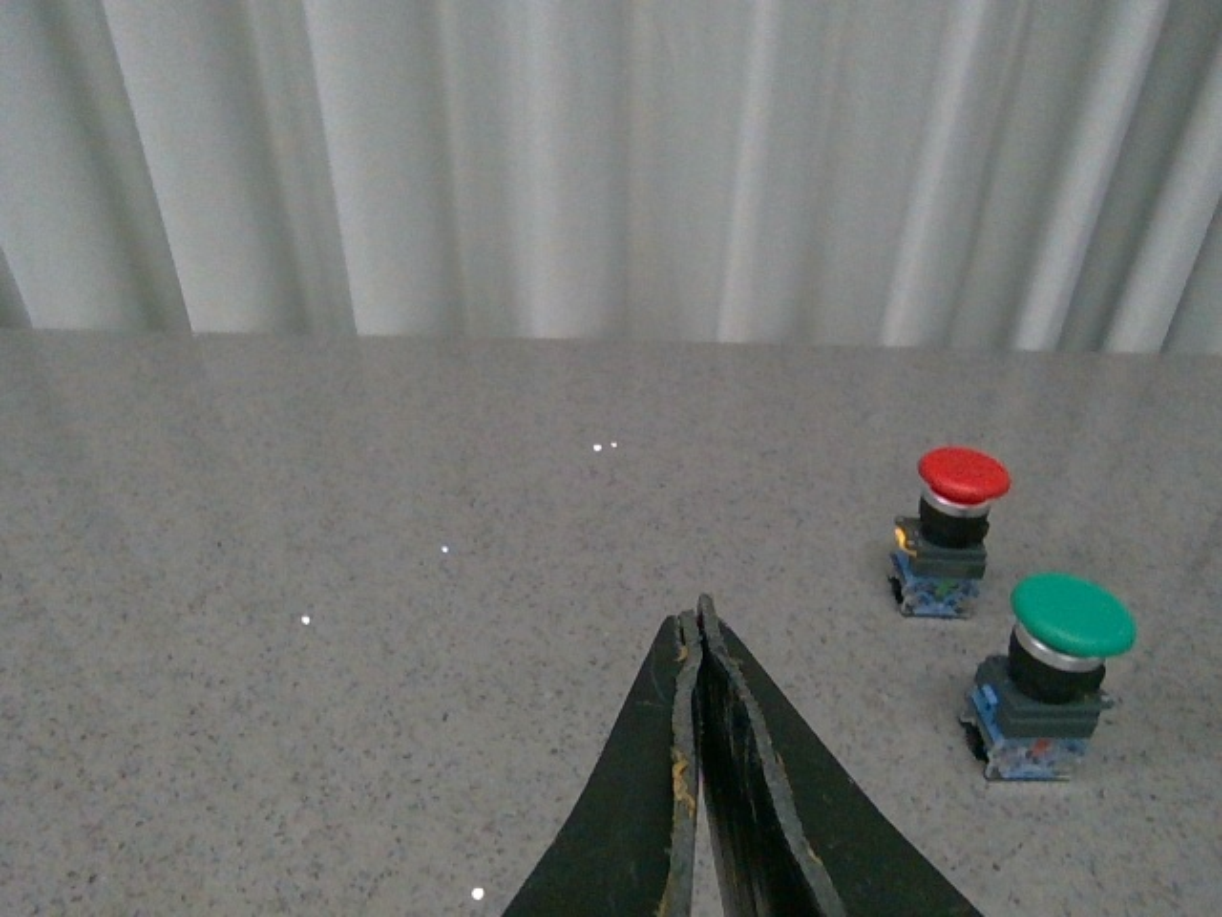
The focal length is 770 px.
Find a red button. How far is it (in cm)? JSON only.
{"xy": [965, 476], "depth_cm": 32.4}
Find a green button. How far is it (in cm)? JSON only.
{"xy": [1066, 612], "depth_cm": 24.8}
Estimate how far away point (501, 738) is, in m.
0.29
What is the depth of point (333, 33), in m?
0.55
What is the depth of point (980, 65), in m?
0.55
